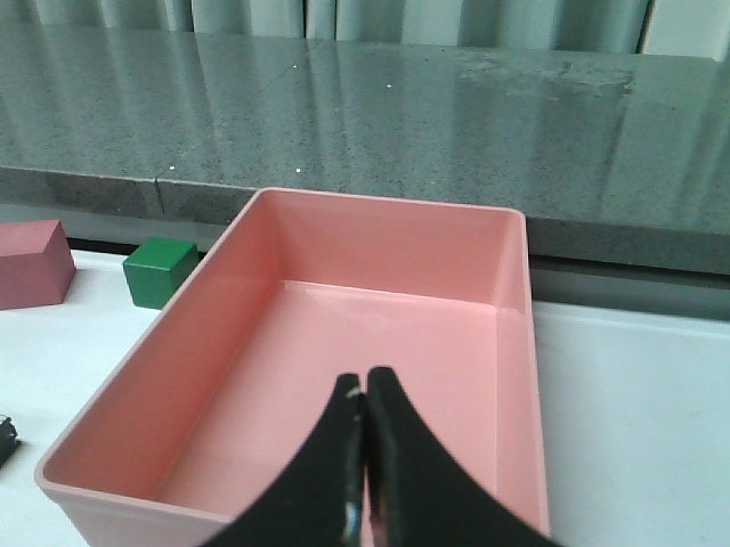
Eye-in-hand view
Need to know if the spot at pixel 653,166 is further from the camera than the spot at pixel 626,340. (Y/N)
=> Y
Tell me the distance between the spot at pixel 626,340 and the spot at pixel 653,166.
=> about 20.5 centimeters
Camera distance of the spot at pixel 500,324?
=> about 49.2 centimeters
distance from camera to the spot at pixel 192,227?
=> about 56.8 centimeters
Which is the closer of the two, the spot at pixel 682,202 or the spot at pixel 78,139?
=> the spot at pixel 682,202
